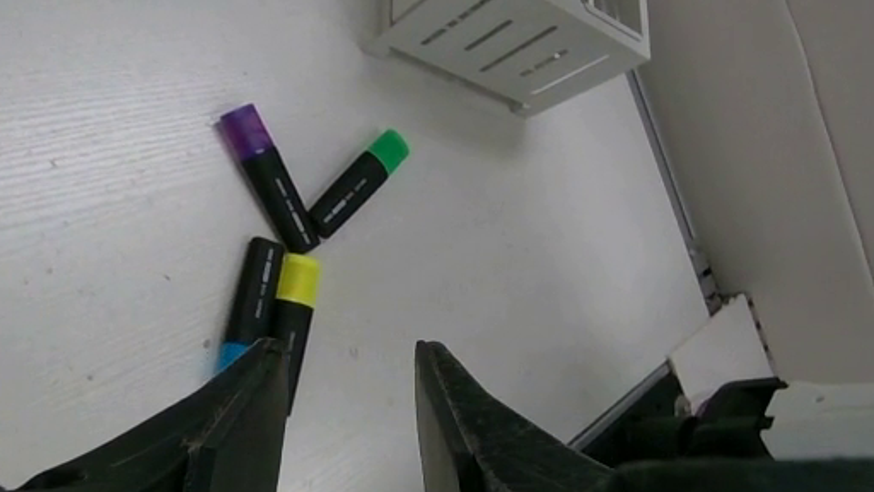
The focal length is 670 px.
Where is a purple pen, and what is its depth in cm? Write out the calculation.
Pixel: (243, 128)
Endpoints: (233, 111), (309, 251)
Size in pixels = √((309 - 233)² + (251 - 111)²) = 159 px
True size ≈ 10.3 cm
Depth = focal length · true size / size in pixels = 670 · 10.3 / 159 = 43.4 cm
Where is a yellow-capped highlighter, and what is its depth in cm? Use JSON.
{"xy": [296, 296], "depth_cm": 43.4}
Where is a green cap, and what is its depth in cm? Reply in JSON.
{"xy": [391, 149], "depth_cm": 50.1}
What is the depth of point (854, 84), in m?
0.650
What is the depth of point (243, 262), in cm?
43.3
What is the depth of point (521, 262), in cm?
58.7
